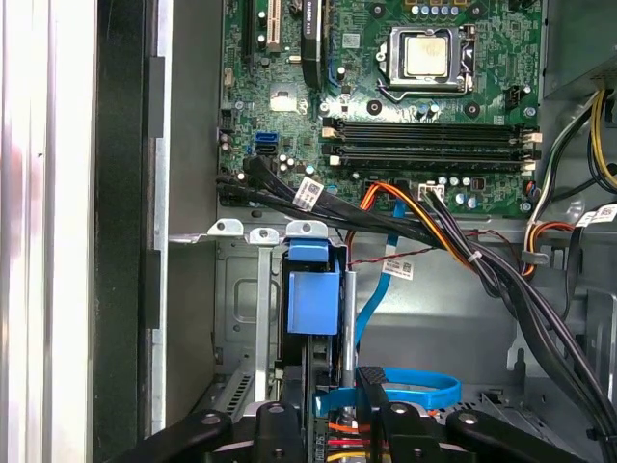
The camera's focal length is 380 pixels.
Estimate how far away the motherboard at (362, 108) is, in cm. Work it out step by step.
Real span ≈ 24.4 cm
Opposite edges: (222, 108), (537, 108)
Span in the image = 537 − 222 = 315 px
Distance from the camera = focal length × real span ÷ span in the image = 380 × 24.4 ÷ 315 = 29.4 cm
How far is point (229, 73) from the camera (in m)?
0.299
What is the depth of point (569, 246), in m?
0.233
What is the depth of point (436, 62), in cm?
28.9
